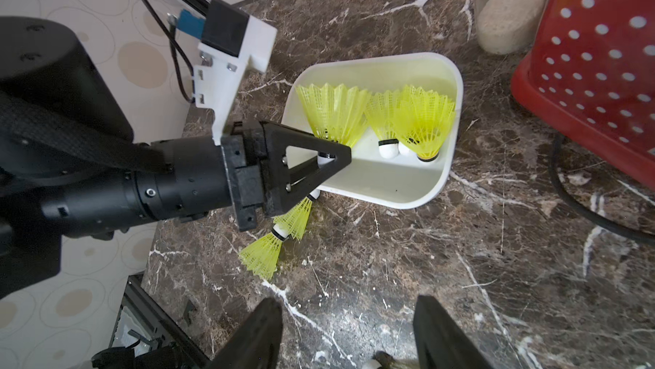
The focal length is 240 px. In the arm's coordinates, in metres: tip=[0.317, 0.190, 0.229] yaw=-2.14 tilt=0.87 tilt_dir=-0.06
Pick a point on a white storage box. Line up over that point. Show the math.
White storage box: at (401, 182)
Spot straight below the gripper: (445, 265)
Gap right in the picture ≈ -0.046 m
Gap up in the picture ≈ 0.094 m
Picture right, in the arm's axes = (cos(yaw), sin(yaw)) = (cos(-2.14), sin(-2.14)) = (-0.539, -0.842)
Picture up, in the arm's axes = (-sin(yaw), cos(yaw)) = (0.842, -0.539)
Move = gap right × picture right + gap up × picture up = -0.046 × (-0.539, -0.842) + 0.094 × (0.842, -0.539) = (0.104, -0.012) m
New position = tip + move = (0.317, 0.190) + (0.104, -0.012) = (0.421, 0.178) m
Length of the move = √(0.104² + (-0.012)²) = 0.105 m
Lined up to begin with (within 0.02 m)? 0.105 ≥ 0.02, so no
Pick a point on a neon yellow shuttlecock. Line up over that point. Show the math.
Neon yellow shuttlecock: at (425, 113)
Spot straight below the gripper: (445, 265)
Gap right in the picture ≈ 0.003 m
Gap up in the picture ≈ 0.150 m
Picture right, in the arm's axes = (cos(yaw), sin(yaw)) = (cos(-2.14), sin(-2.14)) = (-0.539, -0.842)
Picture up, in the arm's axes = (-sin(yaw), cos(yaw)) = (0.842, -0.539)
Move = gap right × picture right + gap up × picture up = 0.003 × (-0.539, -0.842) + 0.150 × (0.842, -0.539) = (0.125, -0.083) m
New position = tip + move = (0.317, 0.190) + (0.125, -0.083) = (0.442, 0.107) m
Length of the move = √(0.125² + (-0.083)²) = 0.150 m
Lined up to begin with (within 0.02 m)? 0.150 ≥ 0.02, so no
